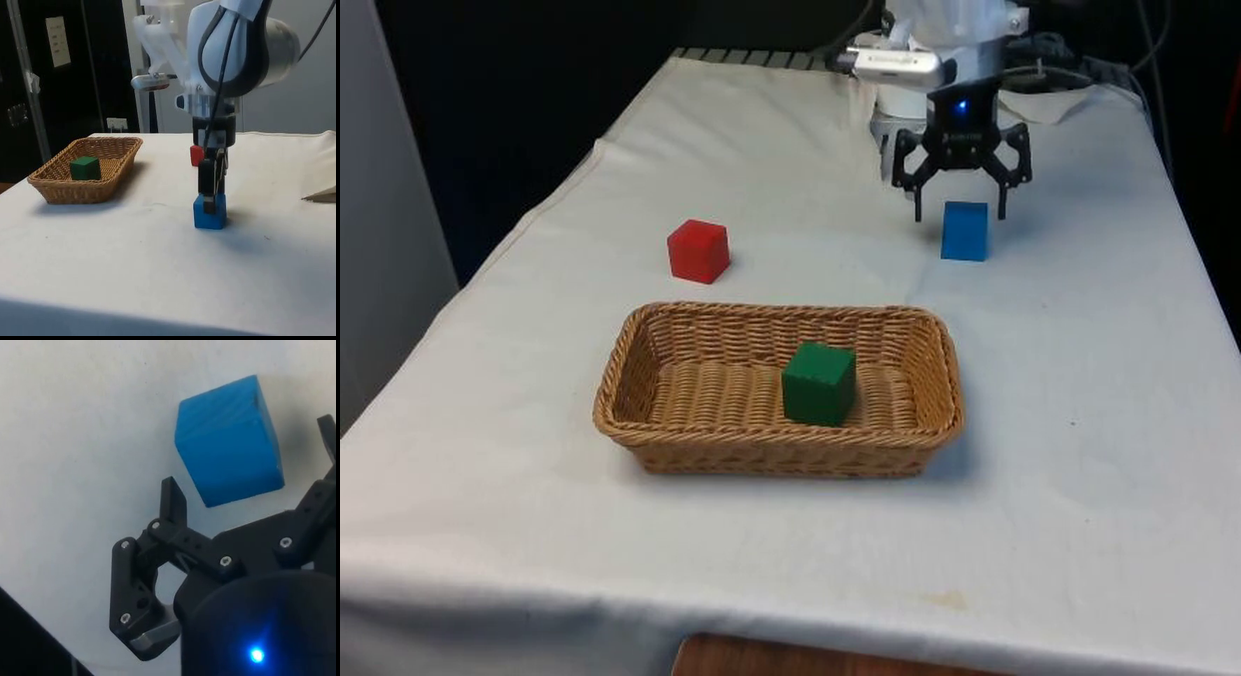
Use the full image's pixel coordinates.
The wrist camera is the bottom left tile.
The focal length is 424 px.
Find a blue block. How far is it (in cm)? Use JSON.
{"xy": [230, 440], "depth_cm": 22.0}
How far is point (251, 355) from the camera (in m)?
0.242
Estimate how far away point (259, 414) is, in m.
0.212
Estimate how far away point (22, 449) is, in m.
0.301
